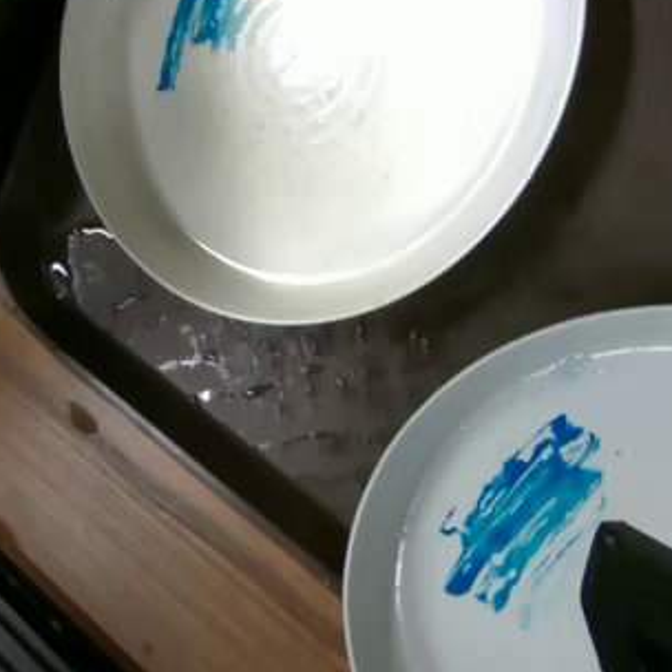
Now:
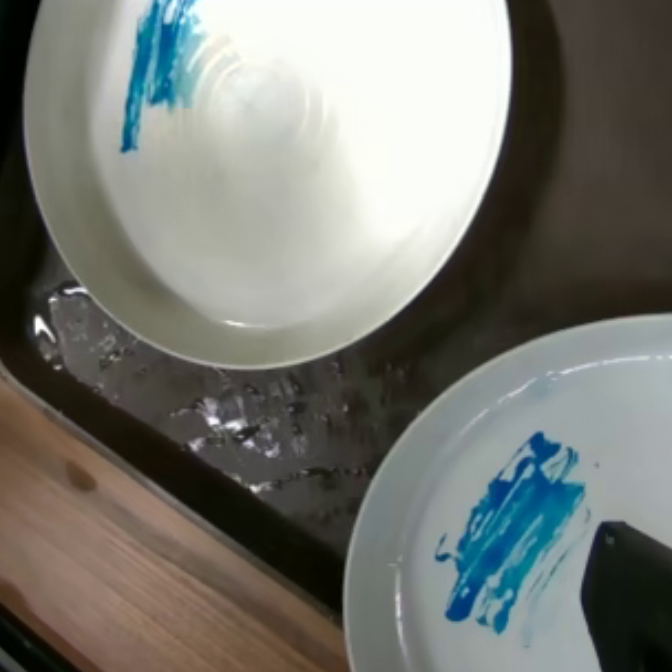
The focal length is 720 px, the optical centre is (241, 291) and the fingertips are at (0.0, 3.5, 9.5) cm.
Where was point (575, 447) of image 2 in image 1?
[598, 433]
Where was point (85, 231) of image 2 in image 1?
[112, 169]
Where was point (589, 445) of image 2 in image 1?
[612, 432]
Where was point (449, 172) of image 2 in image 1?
[499, 140]
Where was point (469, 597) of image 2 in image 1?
[471, 573]
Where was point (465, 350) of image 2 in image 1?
[494, 324]
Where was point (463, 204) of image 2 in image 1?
[512, 174]
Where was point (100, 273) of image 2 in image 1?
[124, 213]
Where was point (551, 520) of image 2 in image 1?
[564, 504]
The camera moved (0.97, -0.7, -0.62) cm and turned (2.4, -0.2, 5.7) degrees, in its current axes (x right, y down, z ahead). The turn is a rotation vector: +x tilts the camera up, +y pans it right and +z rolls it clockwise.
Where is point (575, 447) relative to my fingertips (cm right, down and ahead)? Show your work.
Match in image 1: (598, 433)
Lens distortion: small
Without the rotation = (598, 433) rotated by (-2.4, 0.2, -5.7) degrees = (618, 428)
Parallax in x = 618 - 575 = 43 px
Pixels from centre = 618 - 241 = 377 px
Depth = (focal length × move right - pixels from centre × move ahead) / parallax = (720 × 0.97 - 377 × (-0.62)) / 43 = (698.4 - (-233.74)) / 43 = 932.14 / 43 = 21.7 cm
Right of the camera = (x - centre x) × depth / focal length = (575 - 241) × 21.7 / 720 = 10.1 cm
Down from the camera = (y - centre y) × depth / focal length = (447 - 291) × 21.7 / 720 = 4.7 cm
Offset = (right, down, depth) - fingertips = (10.1, 4.7, 21.7) - (0.0, 3.5, 9.5) = (10.1, 1.2, 12.2) cm
If I closed now, would that point be between the fingertips? no
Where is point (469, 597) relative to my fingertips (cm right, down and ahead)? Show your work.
Match in image 1: (471, 573)
Lens distortion: small
Without the rotation = (471, 573) rotated by (-2.4, 0.2, -5.7) degrees = (507, 584)
Parallax in x = 507 - 469 = 38 px
Pixels from centre = 507 - 241 = 266 px
Depth = (focal length × move right - pixels from centre × move ahead) / parallax = (720 × 0.97 - 266 × (-0.62)) / 38 = (698.4 - (-164.92)) / 38 = 863.32 / 38 = 22.7 cm
Right of the camera = (x - centre x) × depth / focal length = (469 - 241) × 22.7 / 720 = 7.2 cm
Down from the camera = (y - centre y) × depth / focal length = (597 - 291) × 22.7 / 720 = 9.6 cm
Offset = (right, down, depth) - fingertips = (7.2, 9.6, 22.7) - (0.0, 3.5, 9.5) = (7.2, 6.1, 13.2) cm
If I closed now, would that point be between the fingertips? no
